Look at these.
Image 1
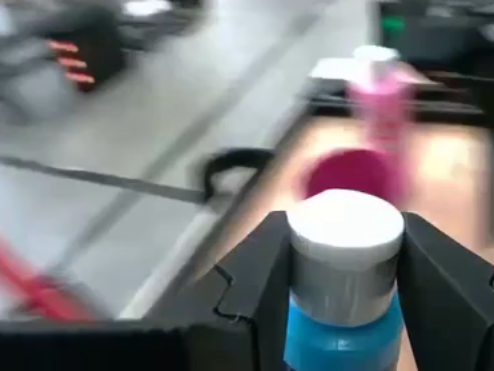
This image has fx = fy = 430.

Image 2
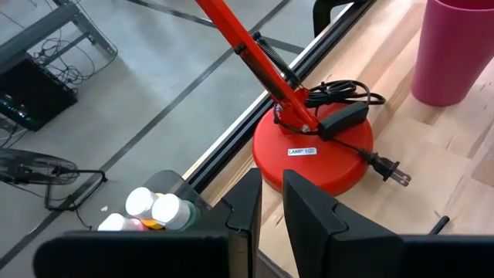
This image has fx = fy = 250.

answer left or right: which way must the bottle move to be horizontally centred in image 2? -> Right.
